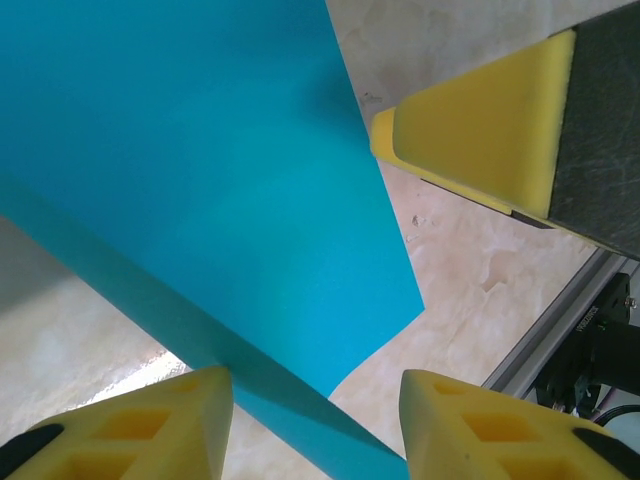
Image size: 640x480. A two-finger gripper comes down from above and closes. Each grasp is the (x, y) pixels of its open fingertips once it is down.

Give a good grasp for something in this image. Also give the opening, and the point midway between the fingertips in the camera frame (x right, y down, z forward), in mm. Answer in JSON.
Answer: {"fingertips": [[122, 357], [193, 284]], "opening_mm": 31, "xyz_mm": [-51, 25, 130]}

